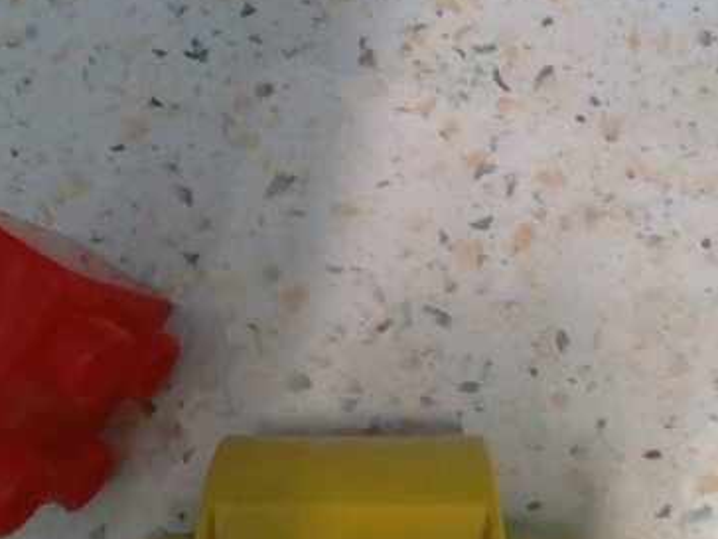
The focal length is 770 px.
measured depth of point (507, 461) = 10 centimeters
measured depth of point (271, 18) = 11 centimeters
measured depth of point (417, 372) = 10 centimeters
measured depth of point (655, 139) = 10 centimeters
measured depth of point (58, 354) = 8 centimeters
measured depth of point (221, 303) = 10 centimeters
